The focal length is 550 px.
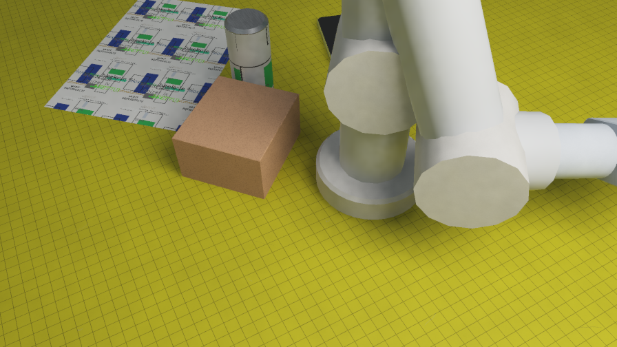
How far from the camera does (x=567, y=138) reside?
1.665ft

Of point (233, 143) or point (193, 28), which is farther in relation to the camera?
point (193, 28)

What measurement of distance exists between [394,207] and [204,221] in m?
0.214

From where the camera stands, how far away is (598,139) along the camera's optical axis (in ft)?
1.680

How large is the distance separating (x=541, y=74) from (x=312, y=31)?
1.139 ft

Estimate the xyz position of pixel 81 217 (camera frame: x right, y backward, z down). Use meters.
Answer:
(-0.259, -0.632, 0.051)

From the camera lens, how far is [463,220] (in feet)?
1.679

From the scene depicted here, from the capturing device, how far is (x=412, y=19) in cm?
42.7

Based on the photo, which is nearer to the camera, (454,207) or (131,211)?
(454,207)

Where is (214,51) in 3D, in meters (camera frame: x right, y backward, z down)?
(-0.143, -0.841, -0.186)

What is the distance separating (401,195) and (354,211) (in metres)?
0.054

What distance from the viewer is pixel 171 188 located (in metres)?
0.660

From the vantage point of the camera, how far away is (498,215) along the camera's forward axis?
0.499 metres

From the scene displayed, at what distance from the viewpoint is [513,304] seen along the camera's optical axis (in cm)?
55.1

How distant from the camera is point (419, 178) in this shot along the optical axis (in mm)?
479

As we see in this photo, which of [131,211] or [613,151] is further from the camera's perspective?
[131,211]

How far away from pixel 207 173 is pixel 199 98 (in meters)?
0.162
